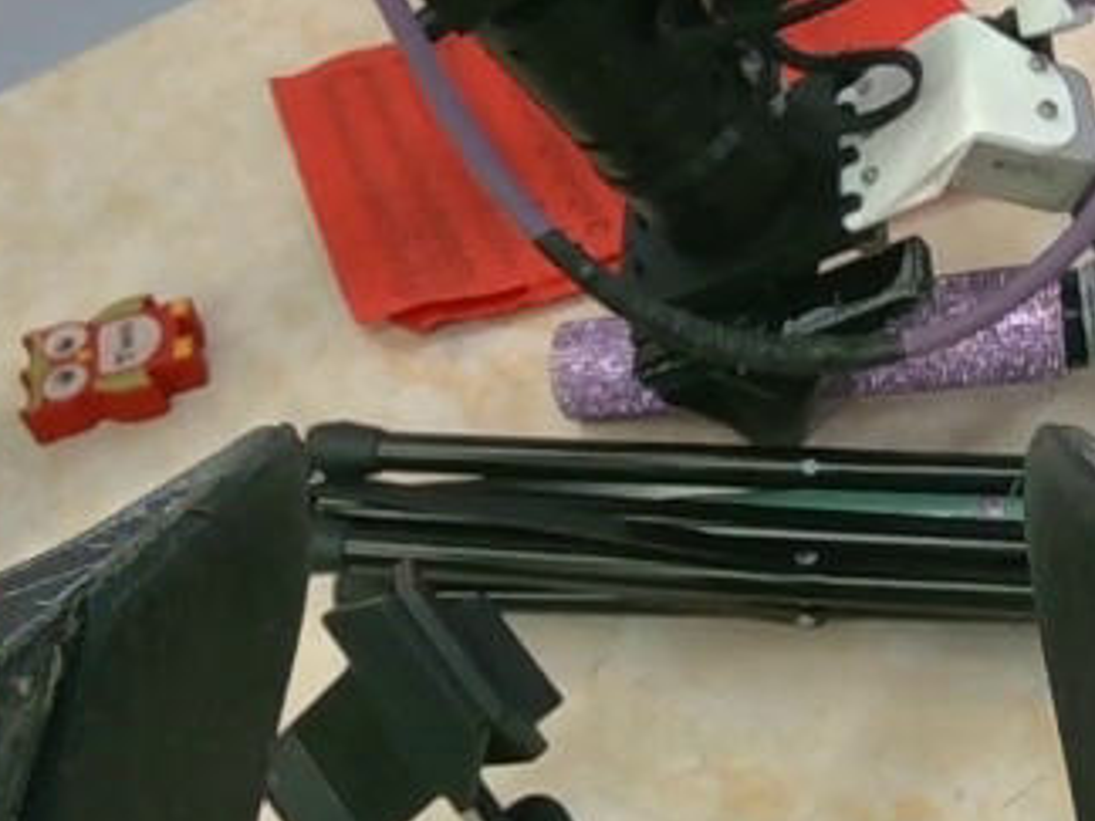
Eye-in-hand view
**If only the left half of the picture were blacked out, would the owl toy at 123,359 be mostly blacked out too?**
yes

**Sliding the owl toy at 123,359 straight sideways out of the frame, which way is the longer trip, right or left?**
right

